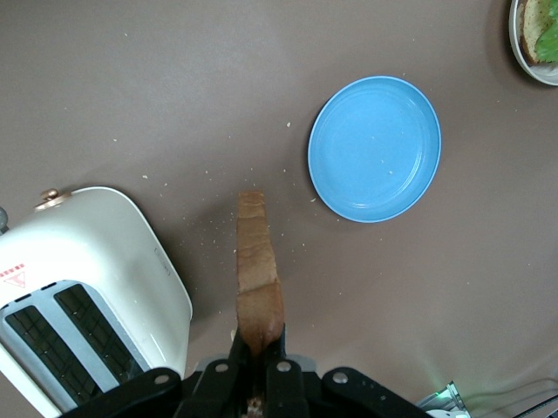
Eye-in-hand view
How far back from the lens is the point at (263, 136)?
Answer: About 0.445 metres
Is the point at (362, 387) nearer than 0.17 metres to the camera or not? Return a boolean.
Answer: True
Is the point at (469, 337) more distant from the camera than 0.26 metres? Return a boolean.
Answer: True
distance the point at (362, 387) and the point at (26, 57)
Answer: About 0.459 metres
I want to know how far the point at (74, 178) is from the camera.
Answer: About 0.407 metres
